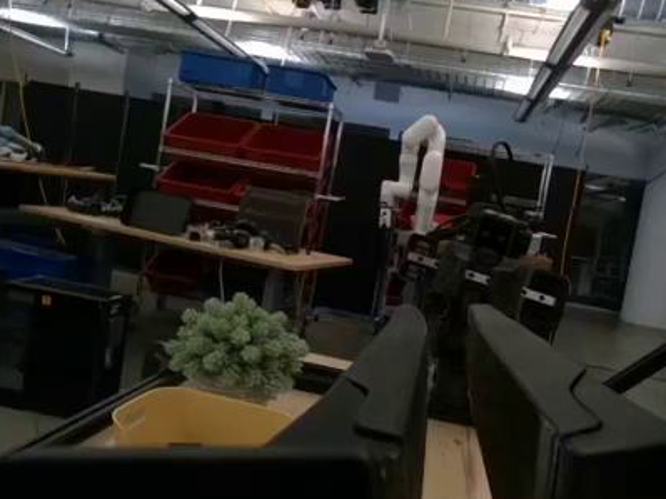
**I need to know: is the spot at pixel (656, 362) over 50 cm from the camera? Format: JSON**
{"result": true}

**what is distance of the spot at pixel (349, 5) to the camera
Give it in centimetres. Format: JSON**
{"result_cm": 398}

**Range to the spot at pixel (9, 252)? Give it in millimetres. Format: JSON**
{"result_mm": 2970}

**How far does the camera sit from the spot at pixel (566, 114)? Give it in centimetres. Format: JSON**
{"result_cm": 422}

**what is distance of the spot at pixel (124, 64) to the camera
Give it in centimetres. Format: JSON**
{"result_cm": 455}

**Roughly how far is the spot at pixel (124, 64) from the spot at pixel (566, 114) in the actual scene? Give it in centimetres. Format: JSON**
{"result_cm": 363}

